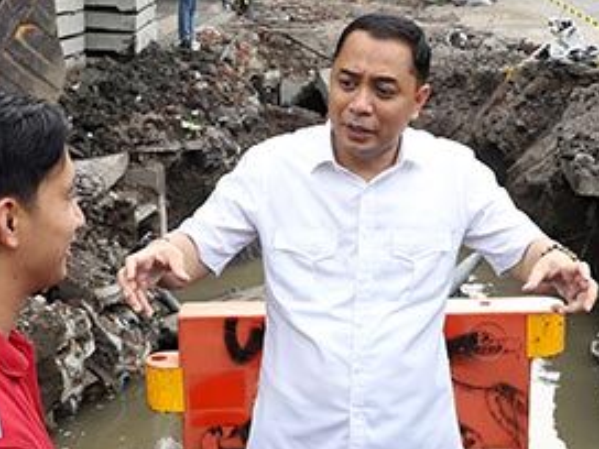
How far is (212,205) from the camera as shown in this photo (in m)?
3.27

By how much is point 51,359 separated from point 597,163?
459 cm

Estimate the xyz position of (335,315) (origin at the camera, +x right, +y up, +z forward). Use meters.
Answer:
(0.08, -0.21, 3.05)

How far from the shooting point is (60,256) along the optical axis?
6.77ft

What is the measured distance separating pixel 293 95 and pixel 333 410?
11377 millimetres

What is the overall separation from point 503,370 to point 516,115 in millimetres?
8645

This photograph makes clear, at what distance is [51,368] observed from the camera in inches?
299

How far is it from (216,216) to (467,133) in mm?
10339

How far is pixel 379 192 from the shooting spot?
10.2ft

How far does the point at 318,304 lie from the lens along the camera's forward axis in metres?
3.07

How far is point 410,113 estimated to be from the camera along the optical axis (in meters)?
3.15

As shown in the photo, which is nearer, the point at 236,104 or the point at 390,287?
the point at 390,287

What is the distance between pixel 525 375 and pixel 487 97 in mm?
9756

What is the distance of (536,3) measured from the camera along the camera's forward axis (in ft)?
76.4

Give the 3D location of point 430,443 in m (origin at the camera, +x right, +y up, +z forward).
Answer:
(0.30, -0.51, 3.09)

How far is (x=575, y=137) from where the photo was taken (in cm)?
1074

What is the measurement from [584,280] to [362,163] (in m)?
0.59

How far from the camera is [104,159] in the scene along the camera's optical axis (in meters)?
10.1

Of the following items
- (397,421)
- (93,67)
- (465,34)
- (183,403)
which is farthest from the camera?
(465,34)

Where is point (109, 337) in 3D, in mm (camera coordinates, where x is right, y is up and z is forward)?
(-1186, -706, 8372)

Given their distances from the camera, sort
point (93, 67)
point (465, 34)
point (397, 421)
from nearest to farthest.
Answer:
point (397, 421)
point (93, 67)
point (465, 34)

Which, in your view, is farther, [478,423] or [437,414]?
[478,423]

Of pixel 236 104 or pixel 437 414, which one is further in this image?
pixel 236 104
